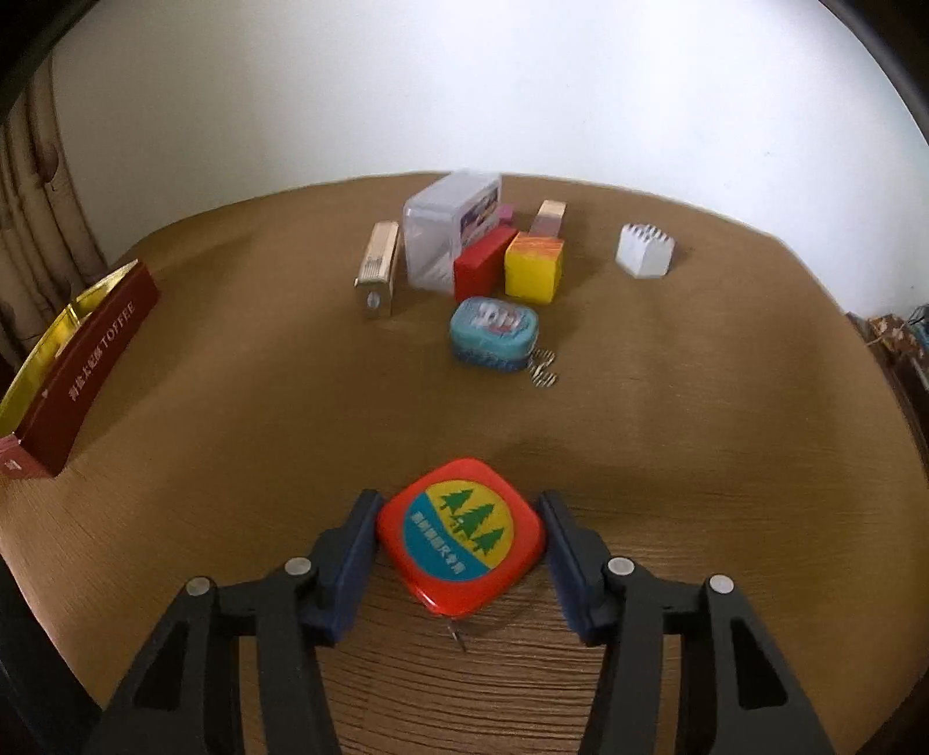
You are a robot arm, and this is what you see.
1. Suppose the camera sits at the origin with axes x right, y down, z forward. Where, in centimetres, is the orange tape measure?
(0.0, 3.9, 9.8)
